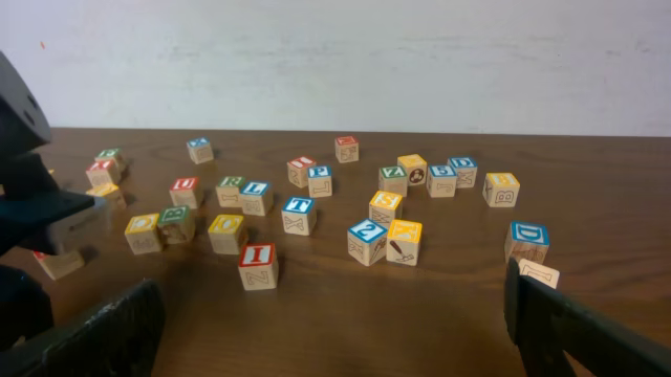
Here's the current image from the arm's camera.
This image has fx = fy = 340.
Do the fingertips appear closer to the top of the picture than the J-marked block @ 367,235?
no
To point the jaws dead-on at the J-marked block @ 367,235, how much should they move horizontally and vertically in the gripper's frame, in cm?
right: 3.2 cm, down: 10.5 cm
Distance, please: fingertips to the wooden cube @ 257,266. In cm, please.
21.7 cm
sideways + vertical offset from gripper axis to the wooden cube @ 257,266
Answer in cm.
left: 6.7 cm, down: 11.6 cm
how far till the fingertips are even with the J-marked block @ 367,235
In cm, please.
20.5 cm
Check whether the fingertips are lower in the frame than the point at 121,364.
no
